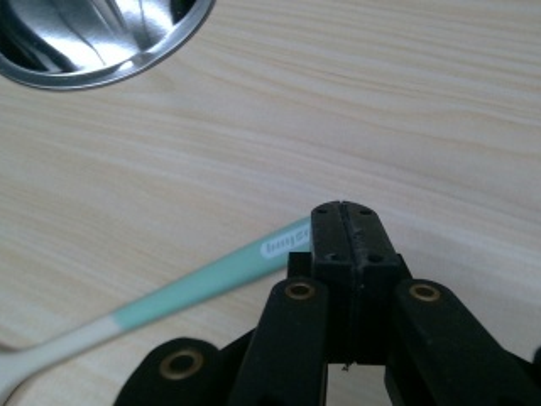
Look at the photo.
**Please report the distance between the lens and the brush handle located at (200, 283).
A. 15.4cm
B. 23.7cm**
A.

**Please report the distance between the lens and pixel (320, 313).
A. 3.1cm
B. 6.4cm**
B.

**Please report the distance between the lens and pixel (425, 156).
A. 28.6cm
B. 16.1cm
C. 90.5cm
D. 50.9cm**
B.

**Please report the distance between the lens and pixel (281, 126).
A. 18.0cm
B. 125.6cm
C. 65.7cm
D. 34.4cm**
A.

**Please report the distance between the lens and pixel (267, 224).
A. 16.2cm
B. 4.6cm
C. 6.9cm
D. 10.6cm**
A.

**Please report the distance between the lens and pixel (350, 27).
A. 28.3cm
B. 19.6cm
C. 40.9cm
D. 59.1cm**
B.

